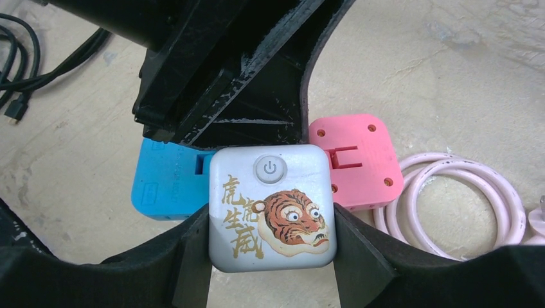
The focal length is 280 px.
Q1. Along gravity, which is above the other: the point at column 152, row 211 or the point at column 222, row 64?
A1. the point at column 222, row 64

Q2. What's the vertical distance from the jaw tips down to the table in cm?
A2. 7.8 cm

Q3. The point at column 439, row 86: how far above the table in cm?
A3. 0.0 cm

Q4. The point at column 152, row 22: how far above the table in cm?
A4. 16.1 cm

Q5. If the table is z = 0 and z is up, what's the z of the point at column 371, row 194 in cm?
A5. 4.9 cm

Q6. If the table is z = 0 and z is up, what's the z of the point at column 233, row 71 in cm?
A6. 14.7 cm

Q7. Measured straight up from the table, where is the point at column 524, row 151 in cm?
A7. 0.0 cm

